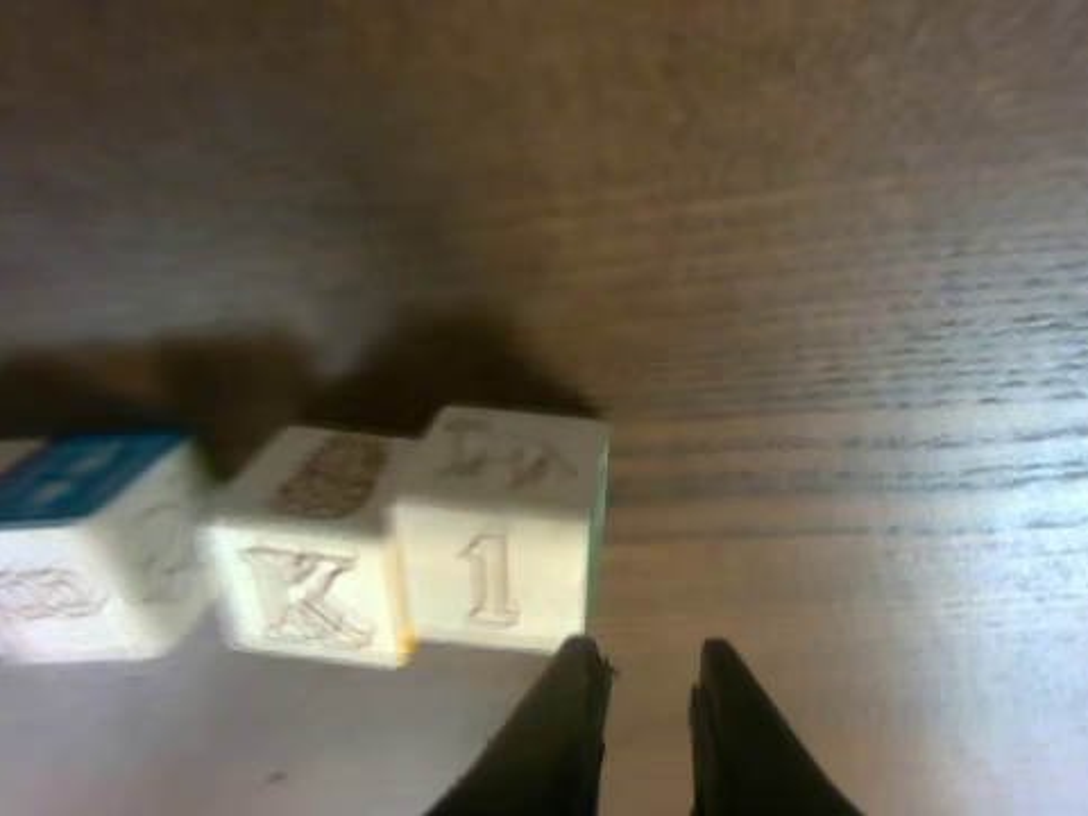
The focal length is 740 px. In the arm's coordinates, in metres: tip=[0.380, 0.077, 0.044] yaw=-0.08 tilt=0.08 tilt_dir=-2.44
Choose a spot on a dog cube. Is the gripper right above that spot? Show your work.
Dog cube: pixel (502, 477)
Spot straight below the gripper: (660, 461)
Error right in the picture ≈ -0.025 m
Error up in the picture ≈ 0.009 m (measured parallel to the ground, though from here the point appears below the landing spot)
Picture right, in the arm's axes = (cos(yaw), sin(yaw)) = (cos(-0.08), sin(-0.08)) = (0.997, -0.080)
Picture up, in the arm's axes = (-sin(yaw), cos(yaw)) = (0.080, 0.997)
Move = error right × picture right + error up × picture up = -0.025 × (0.997, -0.080) + 0.009 × (0.080, 0.997) = (-0.024, 0.011) m
Target = tip + move = (0.380, 0.077) + (-0.024, 0.011) = (0.356, 0.088) m
Distance to move = √((-0.024)² + 0.011²) = 0.026 m
Lined up (within 0.02 m)? 0.026 ≥ 0.02, so no
